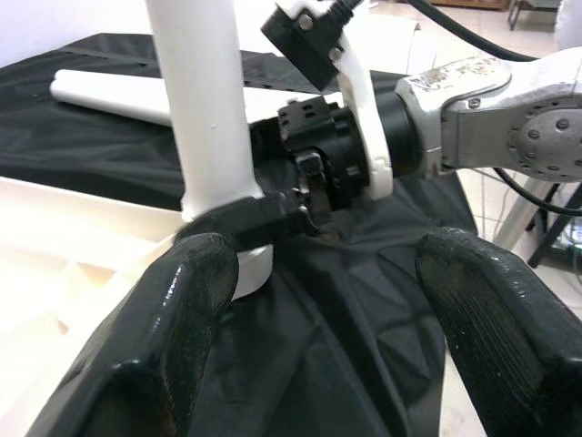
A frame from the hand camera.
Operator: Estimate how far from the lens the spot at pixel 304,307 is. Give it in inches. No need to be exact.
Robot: around 10 inches
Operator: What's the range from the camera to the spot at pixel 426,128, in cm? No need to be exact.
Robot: around 19 centimetres
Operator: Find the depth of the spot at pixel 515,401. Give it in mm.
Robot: around 61 millimetres
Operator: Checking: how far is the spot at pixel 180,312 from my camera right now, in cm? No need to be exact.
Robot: around 7 centimetres
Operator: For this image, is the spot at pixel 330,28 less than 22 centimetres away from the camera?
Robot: yes
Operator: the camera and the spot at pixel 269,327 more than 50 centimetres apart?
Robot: no
